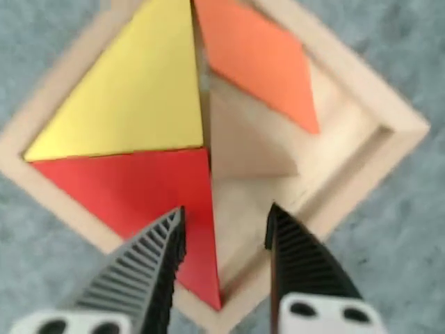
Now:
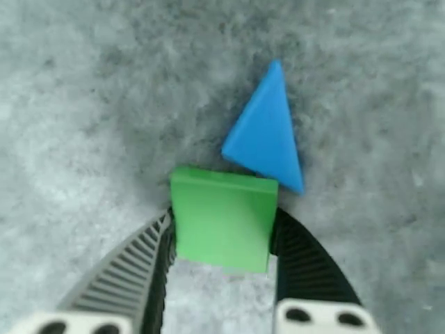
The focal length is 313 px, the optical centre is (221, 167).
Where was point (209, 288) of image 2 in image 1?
out of view
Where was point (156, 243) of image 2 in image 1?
on the gripper
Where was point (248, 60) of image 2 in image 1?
out of view
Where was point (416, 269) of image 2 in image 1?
out of view
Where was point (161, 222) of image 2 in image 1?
on the gripper
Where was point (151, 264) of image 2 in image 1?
on the gripper
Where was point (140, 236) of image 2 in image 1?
on the gripper
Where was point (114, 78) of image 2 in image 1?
out of view
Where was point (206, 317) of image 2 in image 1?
out of view
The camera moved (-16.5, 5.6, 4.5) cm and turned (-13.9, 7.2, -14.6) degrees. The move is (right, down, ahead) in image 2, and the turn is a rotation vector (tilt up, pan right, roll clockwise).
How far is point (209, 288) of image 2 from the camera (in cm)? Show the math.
Match in image 1: out of view, so can't triangulate
Depth by eye ≈ 14.6 cm
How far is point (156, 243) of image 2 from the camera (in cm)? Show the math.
Match in image 1: it moves with the camera, so can't triangulate
Depth by eye ≈ 10.1 cm
